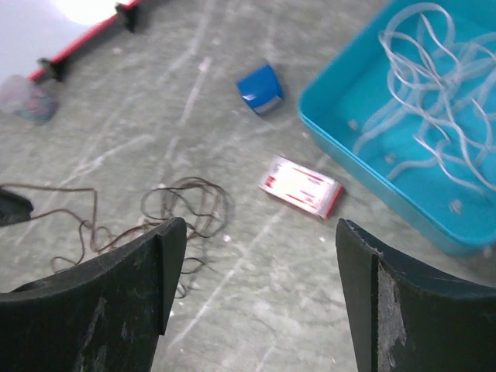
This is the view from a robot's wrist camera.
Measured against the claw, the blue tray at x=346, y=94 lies right.
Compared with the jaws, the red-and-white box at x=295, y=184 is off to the right.
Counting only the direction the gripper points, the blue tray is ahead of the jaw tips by 204 millimeters.
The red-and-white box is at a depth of 314 millimeters.
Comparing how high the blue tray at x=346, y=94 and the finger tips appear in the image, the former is higher.
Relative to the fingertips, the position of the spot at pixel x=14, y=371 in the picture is lower.
